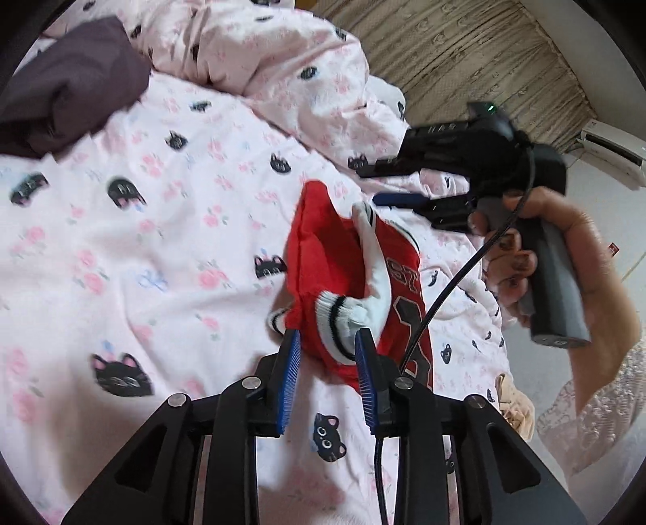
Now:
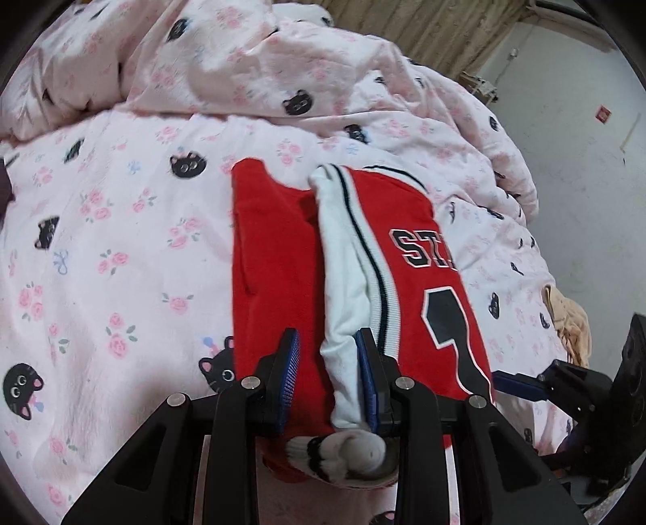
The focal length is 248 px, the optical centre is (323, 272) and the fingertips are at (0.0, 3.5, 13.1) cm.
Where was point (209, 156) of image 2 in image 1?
[294, 167]
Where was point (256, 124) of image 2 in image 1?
[327, 164]
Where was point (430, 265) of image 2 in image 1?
[406, 285]
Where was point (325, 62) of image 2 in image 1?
[386, 143]
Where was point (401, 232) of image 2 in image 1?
[393, 261]
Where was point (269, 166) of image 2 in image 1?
[329, 192]
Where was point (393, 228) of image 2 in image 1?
[389, 257]
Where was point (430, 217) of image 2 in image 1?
[415, 265]
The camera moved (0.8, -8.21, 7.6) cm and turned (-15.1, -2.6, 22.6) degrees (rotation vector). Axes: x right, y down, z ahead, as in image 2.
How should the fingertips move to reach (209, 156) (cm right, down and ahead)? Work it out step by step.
Same point in image 1: (294, 167)
Lens distortion: too large to triangulate
Estimated depth ≈ 17.6 cm
Right of the camera ≈ -9.6 cm
Down from the camera ≈ -9.7 cm
From the fingertips = (right, down, depth) - fingertips = (-9.6, -9.7, 17.6) - (0.0, 3.5, 13.1) = (-9.6, -13.2, 4.5) cm
Is that point where the fingertips would close? no
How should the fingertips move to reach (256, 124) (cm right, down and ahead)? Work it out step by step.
Same point in image 1: (327, 164)
Lens distortion: too large to triangulate
Estimated depth ≈ 20.3 cm
Right of the camera ≈ -6.5 cm
Down from the camera ≈ -14.3 cm
From the fingertips = (right, down, depth) - fingertips = (-6.5, -14.3, 20.3) - (0.0, 3.5, 13.1) = (-6.5, -17.8, 7.2) cm
Is that point where the fingertips would close? no
